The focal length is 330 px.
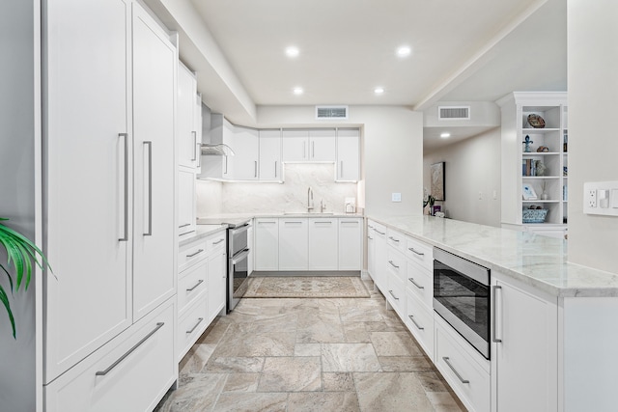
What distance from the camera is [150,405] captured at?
1628 mm

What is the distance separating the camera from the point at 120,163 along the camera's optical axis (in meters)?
1.38

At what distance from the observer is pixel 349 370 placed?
2230 millimetres

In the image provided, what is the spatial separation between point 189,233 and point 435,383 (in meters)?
1.95

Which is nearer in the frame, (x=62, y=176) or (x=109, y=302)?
(x=62, y=176)

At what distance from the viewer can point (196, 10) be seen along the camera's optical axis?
239 cm

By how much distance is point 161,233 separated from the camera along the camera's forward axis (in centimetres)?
176

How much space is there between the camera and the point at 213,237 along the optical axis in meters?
2.85

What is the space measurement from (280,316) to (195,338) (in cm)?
100

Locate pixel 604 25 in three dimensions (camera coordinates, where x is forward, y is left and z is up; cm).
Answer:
(124, -110, 67)

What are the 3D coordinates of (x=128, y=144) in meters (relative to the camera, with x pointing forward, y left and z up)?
(1.45, 0.78, 0.27)

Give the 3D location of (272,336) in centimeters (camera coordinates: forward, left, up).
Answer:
(279, 30, -109)

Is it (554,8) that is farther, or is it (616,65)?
(554,8)

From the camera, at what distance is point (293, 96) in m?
4.48

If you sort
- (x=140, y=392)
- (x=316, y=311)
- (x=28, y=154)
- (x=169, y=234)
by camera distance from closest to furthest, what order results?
(x=28, y=154) → (x=140, y=392) → (x=169, y=234) → (x=316, y=311)

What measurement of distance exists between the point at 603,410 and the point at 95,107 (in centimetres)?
195

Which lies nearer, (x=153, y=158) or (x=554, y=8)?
(x=153, y=158)

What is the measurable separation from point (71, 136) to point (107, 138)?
0.66 ft

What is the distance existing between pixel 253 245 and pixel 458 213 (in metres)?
4.11

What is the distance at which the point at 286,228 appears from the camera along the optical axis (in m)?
4.85

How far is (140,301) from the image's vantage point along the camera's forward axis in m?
1.54

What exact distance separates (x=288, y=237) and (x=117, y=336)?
352cm

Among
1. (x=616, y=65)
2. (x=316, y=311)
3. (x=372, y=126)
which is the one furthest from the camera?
(x=372, y=126)
